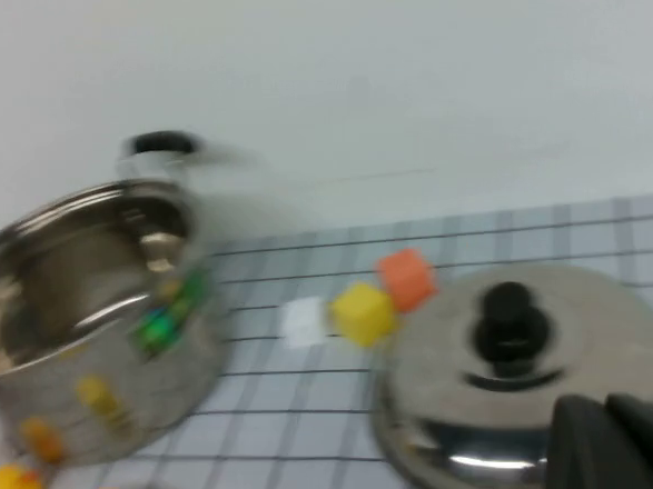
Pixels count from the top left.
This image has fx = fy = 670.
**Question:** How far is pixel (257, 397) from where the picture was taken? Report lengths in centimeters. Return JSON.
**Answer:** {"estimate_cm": 54}

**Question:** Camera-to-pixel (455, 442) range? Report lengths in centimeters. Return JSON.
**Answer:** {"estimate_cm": 42}

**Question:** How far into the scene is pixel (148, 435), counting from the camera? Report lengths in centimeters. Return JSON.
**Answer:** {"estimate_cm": 52}

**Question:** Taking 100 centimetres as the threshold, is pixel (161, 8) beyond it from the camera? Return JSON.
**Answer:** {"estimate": false}

